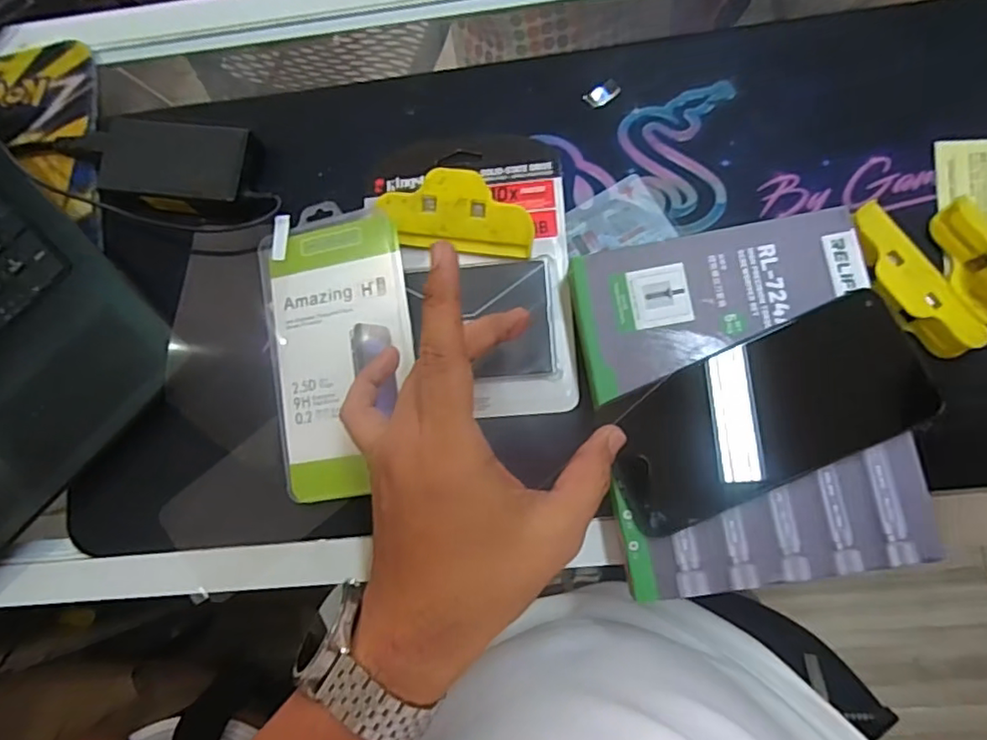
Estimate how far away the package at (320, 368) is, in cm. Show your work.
Edges: (326, 220), (362, 495)
Real size ≈ 16.6 cm
Size in pixels = sqrt((362 - 326)^2 + (495 - 220)^2) = 277 px
Focal length ≈ 610 px
Distance = focal length * real size / size in pixels = 610 * 16.6 / 277 = 36.6 cm
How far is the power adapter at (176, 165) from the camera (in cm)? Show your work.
Edges: (100, 159), (253, 173)
Real size ≈ 9.7 cm
Size in pixels = sqrt((253 - 100)^2 + (173 - 159)^2) = 154 px
Distance = focal length * real size / size in pixels = 610 * 9.7 / 154 = 38.4 cm
